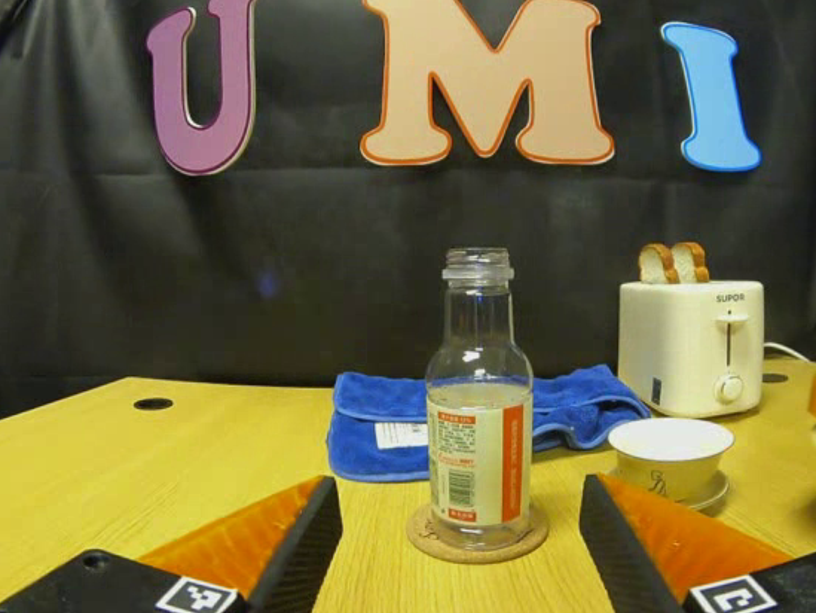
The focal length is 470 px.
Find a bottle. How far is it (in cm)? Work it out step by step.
Location: (479, 377)
Endpoints: (427, 398), (532, 398)
Apparent size = 532 - 427 = 105 px
Actual size ~ 5.9 cm
Distance from the camera = focal length * actual size / apparent size = 470 * 5.9 / 105 = 26.4 cm
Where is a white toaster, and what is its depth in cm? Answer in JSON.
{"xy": [690, 366], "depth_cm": 44.8}
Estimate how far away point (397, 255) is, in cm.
63.9
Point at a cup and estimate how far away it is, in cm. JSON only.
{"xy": [671, 448], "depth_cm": 28.2}
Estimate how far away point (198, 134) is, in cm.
59.1
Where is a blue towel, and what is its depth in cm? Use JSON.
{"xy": [584, 399], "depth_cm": 46.2}
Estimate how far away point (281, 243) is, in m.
0.625
